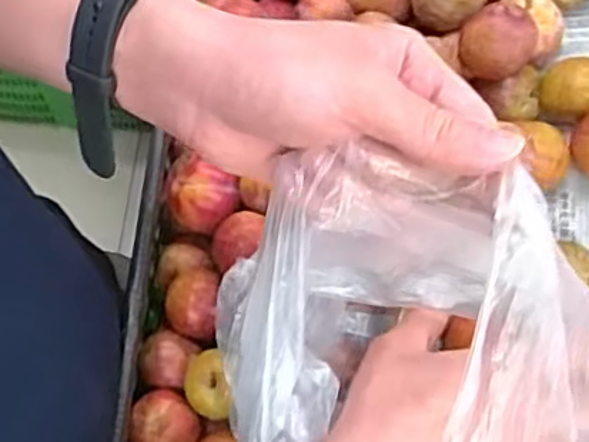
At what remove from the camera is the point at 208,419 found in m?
0.46

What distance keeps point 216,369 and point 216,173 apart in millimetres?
119

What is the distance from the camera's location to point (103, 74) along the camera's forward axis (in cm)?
33.2

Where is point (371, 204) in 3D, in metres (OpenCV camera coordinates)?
(0.029, -0.006, 0.321)

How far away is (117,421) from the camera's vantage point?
41.9 centimetres

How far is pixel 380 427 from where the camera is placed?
0.36 m

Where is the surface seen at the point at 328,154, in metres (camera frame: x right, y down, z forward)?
(0.012, -0.024, 0.312)

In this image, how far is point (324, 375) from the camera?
37.5 centimetres

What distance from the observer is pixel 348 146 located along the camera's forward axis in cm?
30.9

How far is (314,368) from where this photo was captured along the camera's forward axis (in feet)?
1.23

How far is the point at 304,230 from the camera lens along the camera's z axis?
0.32m

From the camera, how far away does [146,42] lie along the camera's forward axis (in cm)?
32.5

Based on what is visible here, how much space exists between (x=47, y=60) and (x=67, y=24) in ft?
0.07

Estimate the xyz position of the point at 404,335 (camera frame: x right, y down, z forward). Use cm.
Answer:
(5.5, 5.9, 41.3)

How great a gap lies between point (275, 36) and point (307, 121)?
0.120 ft
